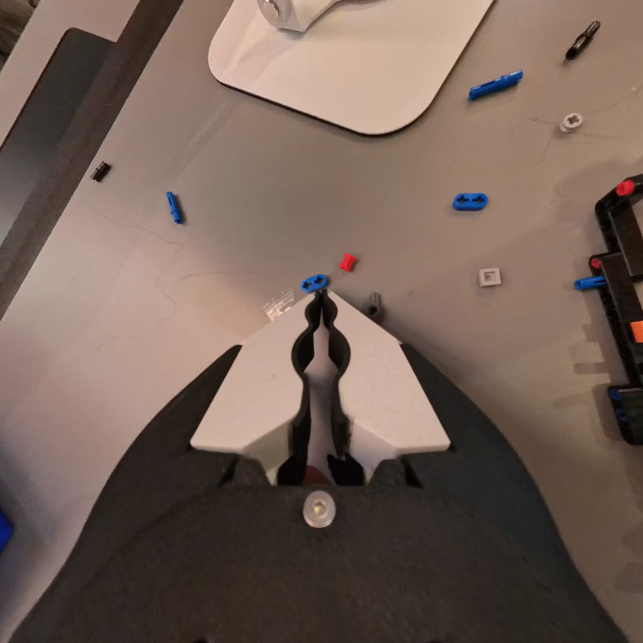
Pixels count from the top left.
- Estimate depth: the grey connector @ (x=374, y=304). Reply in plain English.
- 13.9 cm.
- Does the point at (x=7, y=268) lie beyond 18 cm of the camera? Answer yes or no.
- Yes
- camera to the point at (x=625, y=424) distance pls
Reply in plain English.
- The depth is 10.9 cm.
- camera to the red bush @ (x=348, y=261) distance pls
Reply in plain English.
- Looks like 14.6 cm.
